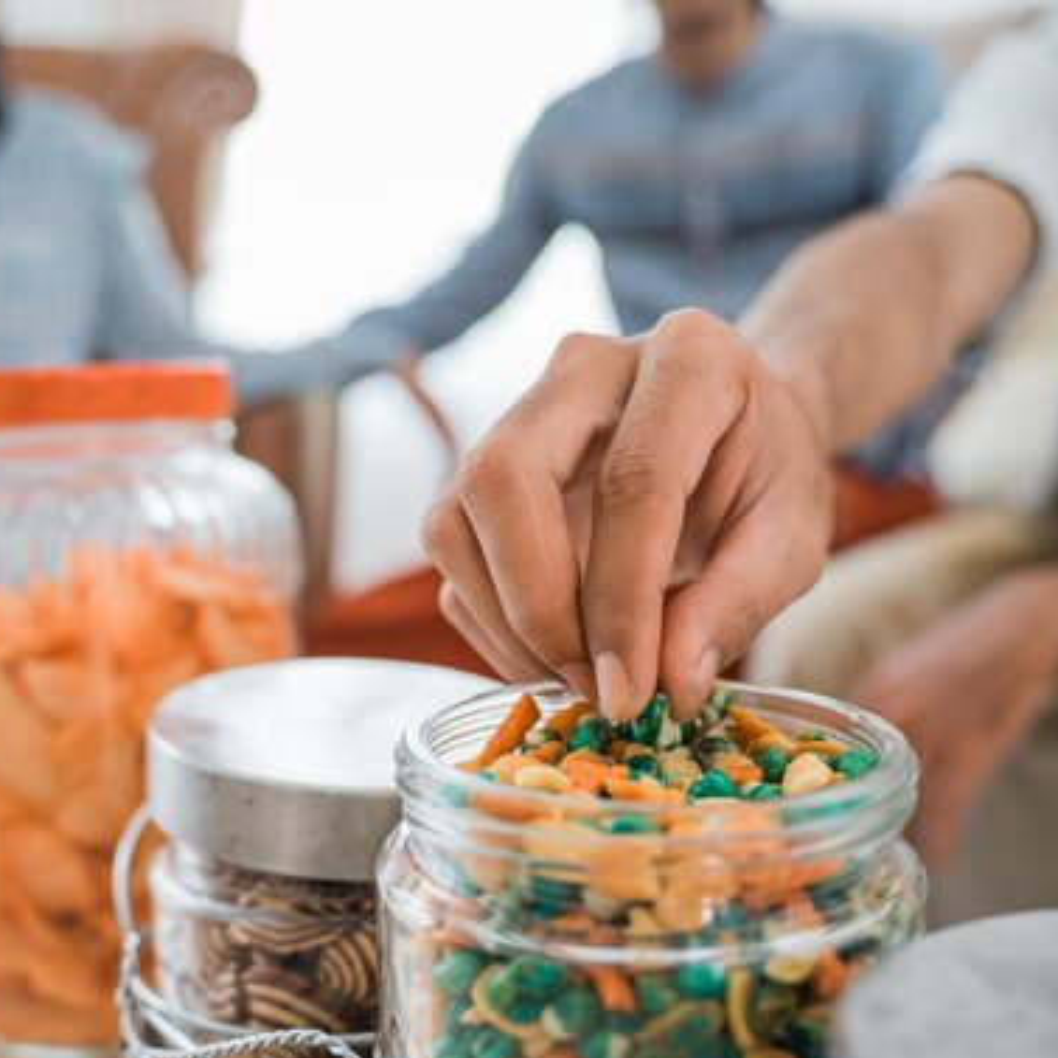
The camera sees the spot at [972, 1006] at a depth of 40 centimeters.
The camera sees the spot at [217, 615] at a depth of 66 centimeters.
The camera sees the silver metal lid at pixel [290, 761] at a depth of 54 centimeters.
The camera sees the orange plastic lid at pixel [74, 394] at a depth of 64 centimeters.
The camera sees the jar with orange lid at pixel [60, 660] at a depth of 63 centimeters.
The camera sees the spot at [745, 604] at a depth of 53 centimeters.
